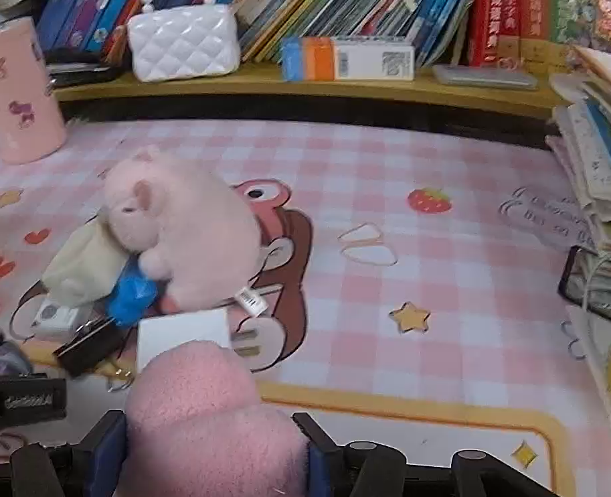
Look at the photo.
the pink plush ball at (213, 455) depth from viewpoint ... 0.107 m
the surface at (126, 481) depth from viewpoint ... 0.109 m
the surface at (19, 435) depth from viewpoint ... 0.233 m
